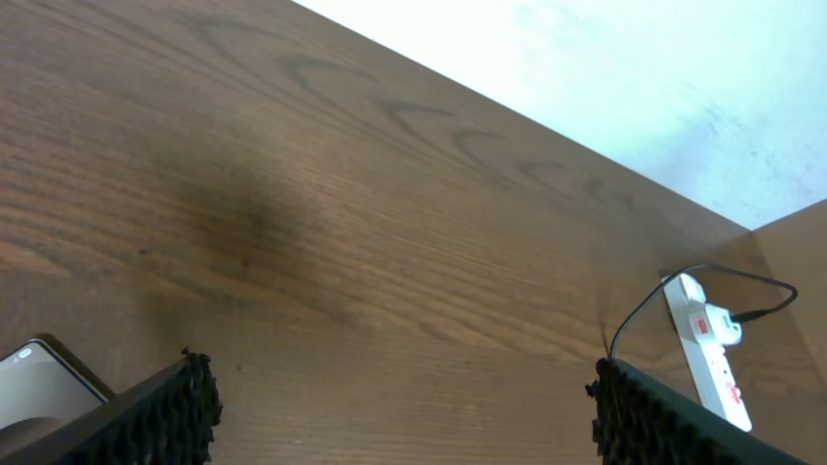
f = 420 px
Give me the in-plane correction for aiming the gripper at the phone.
Left: 7 in, down: 4 in.
